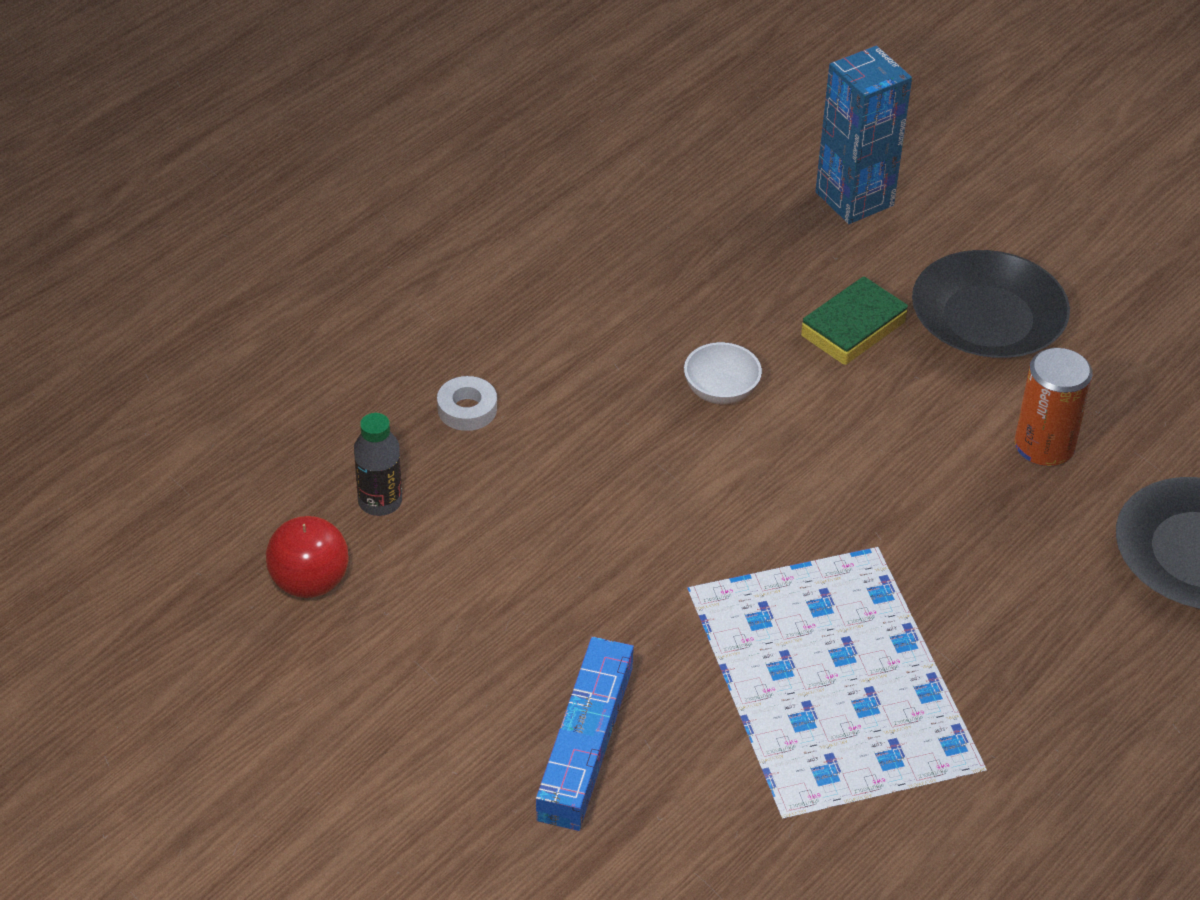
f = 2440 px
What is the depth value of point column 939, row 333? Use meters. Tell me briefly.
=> The depth of point column 939, row 333 is 2.75 m.
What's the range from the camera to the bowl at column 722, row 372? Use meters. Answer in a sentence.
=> The bowl at column 722, row 372 has a depth from the camera of 2.72 m.
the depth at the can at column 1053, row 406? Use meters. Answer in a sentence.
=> The distance between the camera and the can at column 1053, row 406 comes out to 2.57 m.
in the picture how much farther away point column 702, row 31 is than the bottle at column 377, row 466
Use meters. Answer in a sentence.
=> With the bottle at column 377, row 466 set to zero depth, point column 702, row 31 sits at 0.64 m.
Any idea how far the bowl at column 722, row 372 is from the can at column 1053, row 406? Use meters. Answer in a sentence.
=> The bowl at column 722, row 372 and the can at column 1053, row 406 are 0.38 m apart.
